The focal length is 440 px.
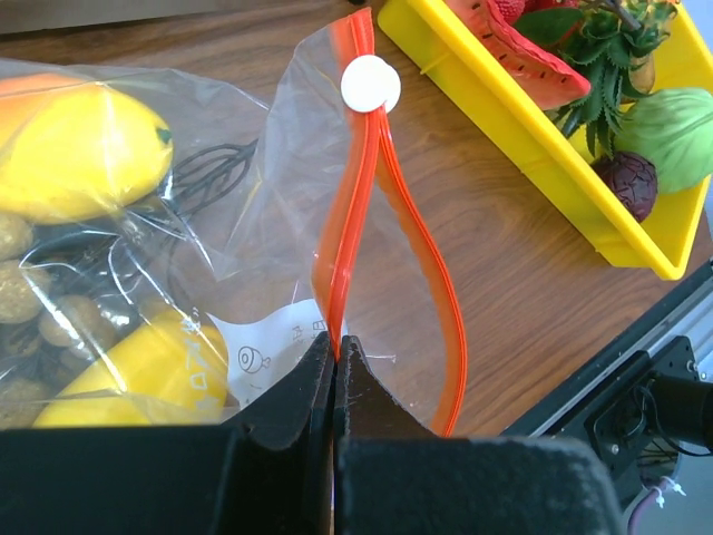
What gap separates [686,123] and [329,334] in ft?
1.401

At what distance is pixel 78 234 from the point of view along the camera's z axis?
0.658ft

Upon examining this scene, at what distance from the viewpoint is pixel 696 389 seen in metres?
0.418

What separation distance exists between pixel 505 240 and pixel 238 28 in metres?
0.262

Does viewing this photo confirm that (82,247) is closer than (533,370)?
Yes

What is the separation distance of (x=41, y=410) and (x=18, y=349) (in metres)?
0.029

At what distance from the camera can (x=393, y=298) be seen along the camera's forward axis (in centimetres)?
32.2

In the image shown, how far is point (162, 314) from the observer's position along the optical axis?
21.2 cm

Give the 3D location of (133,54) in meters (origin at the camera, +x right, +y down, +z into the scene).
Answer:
(-0.130, -0.122, 0.242)

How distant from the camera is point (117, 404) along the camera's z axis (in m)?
0.192

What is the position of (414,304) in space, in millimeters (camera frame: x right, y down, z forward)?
(39, 26, 331)

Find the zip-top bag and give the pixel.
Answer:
(280, 190)

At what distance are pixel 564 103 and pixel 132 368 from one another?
34.6cm

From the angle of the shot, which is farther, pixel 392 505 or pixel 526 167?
pixel 526 167

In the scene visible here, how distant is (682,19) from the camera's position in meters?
0.420

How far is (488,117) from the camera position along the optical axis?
345 millimetres

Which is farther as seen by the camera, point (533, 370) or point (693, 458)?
point (693, 458)

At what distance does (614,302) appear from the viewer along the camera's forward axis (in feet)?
1.498
